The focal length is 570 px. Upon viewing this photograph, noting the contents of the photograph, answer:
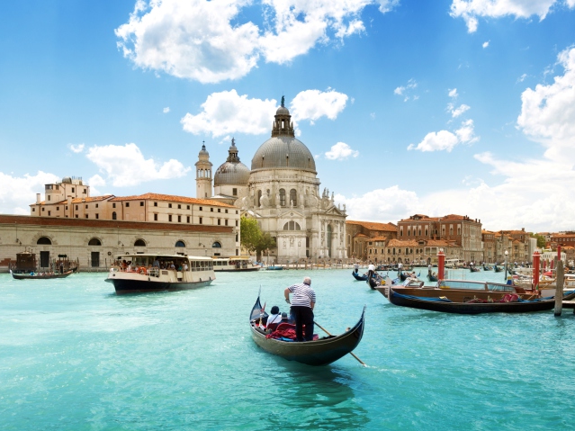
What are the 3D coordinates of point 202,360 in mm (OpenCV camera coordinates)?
(-1875, 3213, 12634)

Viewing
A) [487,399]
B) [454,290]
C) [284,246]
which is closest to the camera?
[487,399]

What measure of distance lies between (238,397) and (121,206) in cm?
4676

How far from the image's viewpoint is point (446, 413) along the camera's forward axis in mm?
9146

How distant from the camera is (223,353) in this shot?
13.3 metres

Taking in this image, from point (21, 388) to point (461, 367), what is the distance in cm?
871

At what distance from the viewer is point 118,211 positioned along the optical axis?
54169 millimetres

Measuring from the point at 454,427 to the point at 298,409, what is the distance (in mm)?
2423

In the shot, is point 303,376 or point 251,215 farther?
point 251,215

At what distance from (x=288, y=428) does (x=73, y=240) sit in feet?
129

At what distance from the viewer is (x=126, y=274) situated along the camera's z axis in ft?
87.6

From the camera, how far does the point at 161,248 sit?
1938 inches

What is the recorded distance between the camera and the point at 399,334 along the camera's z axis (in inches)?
637

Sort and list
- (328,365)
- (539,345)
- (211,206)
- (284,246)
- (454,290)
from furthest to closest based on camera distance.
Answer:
(284,246) > (211,206) > (454,290) > (539,345) > (328,365)

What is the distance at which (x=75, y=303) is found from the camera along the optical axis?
22.9m

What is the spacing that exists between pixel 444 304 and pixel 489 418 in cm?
1198

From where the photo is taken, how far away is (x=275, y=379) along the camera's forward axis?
11.0 m

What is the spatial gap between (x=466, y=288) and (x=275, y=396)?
1502 cm

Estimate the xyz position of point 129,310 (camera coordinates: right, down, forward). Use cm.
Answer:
(-578, 348, 2080)

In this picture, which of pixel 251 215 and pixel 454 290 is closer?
pixel 454 290

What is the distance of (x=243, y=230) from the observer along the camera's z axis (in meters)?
67.6

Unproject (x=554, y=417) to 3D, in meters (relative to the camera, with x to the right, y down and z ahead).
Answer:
(4.23, 3.20, 9.01)

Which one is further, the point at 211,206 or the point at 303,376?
the point at 211,206
